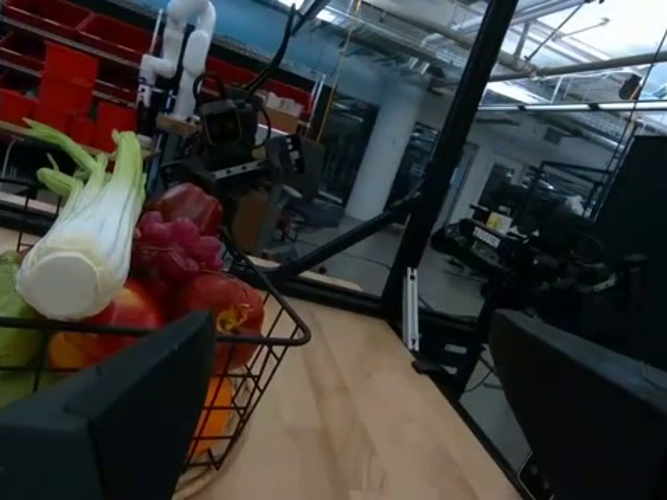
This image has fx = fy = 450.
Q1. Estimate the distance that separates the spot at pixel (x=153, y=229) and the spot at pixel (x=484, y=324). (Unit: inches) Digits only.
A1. 29.9

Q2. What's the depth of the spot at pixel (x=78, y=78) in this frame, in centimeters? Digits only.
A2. 201.4

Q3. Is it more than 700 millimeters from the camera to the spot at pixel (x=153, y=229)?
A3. No

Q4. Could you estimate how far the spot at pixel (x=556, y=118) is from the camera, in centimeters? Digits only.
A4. 489.0

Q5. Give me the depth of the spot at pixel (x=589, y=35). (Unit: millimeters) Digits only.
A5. 4633

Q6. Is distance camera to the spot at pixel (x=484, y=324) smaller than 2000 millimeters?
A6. Yes

